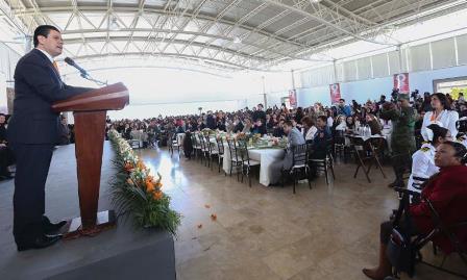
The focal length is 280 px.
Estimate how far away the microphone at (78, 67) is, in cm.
175.2
